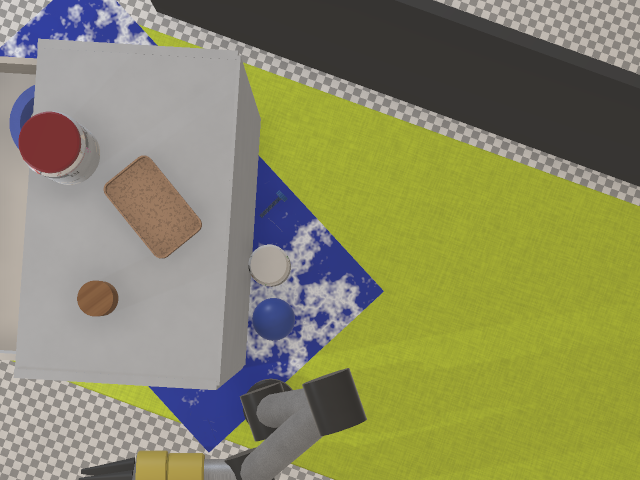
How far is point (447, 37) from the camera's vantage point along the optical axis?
6.869 feet

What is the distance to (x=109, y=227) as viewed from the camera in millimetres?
1540

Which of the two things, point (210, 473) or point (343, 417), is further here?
point (210, 473)

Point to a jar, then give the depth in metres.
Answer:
(59,148), 1.418 metres

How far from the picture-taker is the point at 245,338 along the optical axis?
202.2 centimetres

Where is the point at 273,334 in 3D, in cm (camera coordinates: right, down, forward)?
(-7.1, 14.5, 200.7)

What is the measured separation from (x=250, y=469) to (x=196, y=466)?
0.088 m

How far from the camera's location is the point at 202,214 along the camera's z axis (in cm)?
154.1

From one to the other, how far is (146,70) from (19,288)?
32.4 cm

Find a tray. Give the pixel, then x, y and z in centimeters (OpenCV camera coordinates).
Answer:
(152, 207), at (-19.7, -3.8, 153.8)

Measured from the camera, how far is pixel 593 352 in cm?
206.5

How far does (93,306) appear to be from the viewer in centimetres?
149.6

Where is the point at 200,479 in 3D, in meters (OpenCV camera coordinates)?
(-0.177, 0.354, 1.937)

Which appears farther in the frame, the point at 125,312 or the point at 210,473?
the point at 210,473

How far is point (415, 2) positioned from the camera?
6.494ft

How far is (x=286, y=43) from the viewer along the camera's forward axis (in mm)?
2640

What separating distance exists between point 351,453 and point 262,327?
0.249 meters

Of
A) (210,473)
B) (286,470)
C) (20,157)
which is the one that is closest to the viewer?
(20,157)

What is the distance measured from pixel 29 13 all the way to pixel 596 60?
1.357 meters
